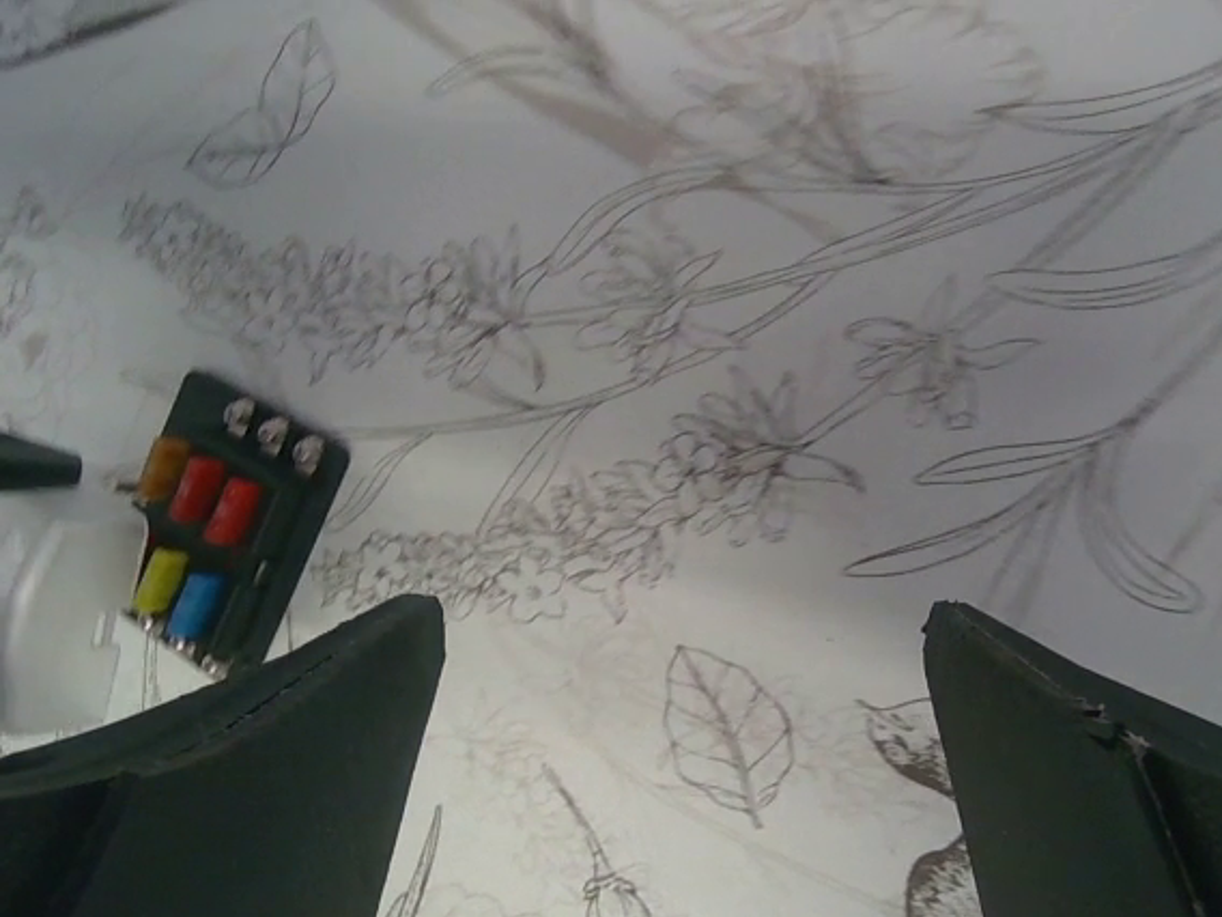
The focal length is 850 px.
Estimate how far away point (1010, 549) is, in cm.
20.7
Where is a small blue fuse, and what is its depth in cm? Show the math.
Position in the image: (194, 614)
Opposite edges: (179, 646), (211, 573)
Apparent span = sqrt((211 - 179)^2 + (646 - 573)^2) = 80 px
Real span ≈ 2.3 cm
Depth = focal length * real span / apparent span = 850 * 2.3 / 80 = 24.4 cm
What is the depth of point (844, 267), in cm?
22.3
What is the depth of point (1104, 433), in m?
0.203
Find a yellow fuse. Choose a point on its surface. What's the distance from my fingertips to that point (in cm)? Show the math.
Where the fingertips would meet: at (662, 619), depth ≈ 14.9 cm
Yellow fuse: at (164, 571), depth ≈ 24.7 cm
Ahead = object depth - fingertip depth = 24.7 - 14.9 = 9.8 cm
Right of the fingertips ≈ -15.1 cm
Down from the fingertips ≈ -0.2 cm
Distance = sqrt(ahead^2 + right^2 + down^2) = sqrt(9.8^2 + (-15.1)^2 + (-0.2)^2) = 18.0 cm
